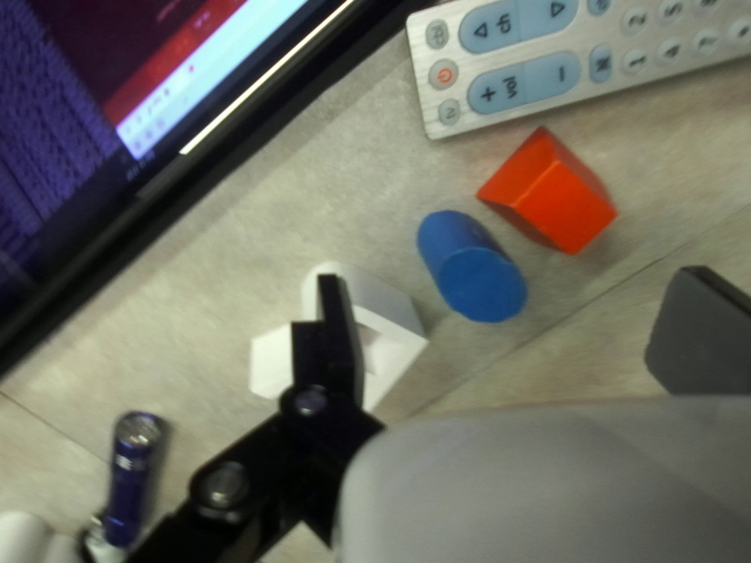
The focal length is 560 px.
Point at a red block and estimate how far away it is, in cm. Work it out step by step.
Location: (549, 193)
Edge pixels: (508, 159), (592, 239)
Size in pixels = √((592 - 508)² + (239 - 159)²) = 116 px
Actual size ≈ 4.9 cm
Distance from the camera = focal length × actual size / size in pixels = 560 × 4.9 / 116 = 23.7 cm
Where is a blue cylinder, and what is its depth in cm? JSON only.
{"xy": [482, 277], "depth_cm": 23.5}
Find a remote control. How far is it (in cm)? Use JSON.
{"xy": [523, 78], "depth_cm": 21.3}
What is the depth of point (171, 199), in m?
0.25
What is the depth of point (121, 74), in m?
0.22
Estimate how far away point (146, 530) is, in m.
0.35
